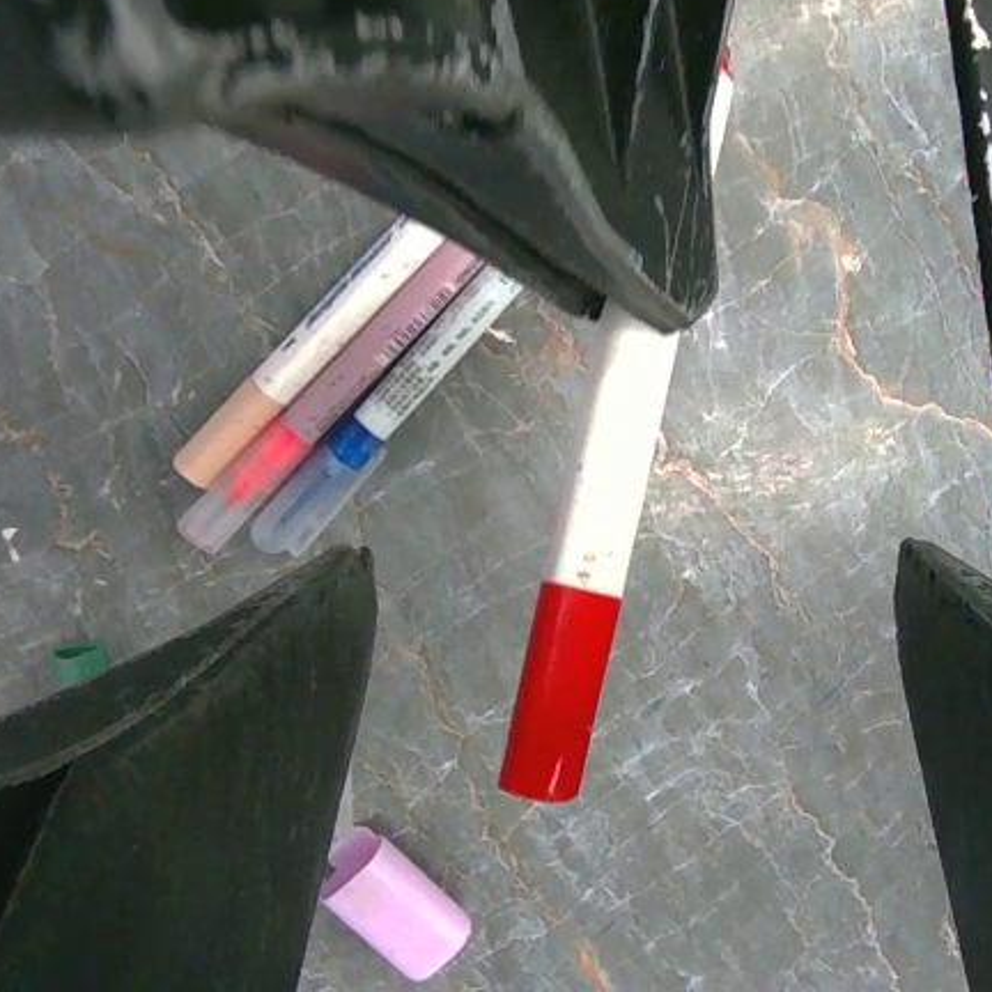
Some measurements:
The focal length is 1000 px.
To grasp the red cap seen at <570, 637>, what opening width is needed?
0.012 m
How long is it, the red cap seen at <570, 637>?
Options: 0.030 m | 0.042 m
0.030 m
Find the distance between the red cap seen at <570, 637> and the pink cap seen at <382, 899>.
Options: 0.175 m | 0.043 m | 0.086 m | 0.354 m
0.175 m
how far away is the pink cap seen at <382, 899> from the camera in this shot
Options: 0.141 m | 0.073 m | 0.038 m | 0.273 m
0.273 m
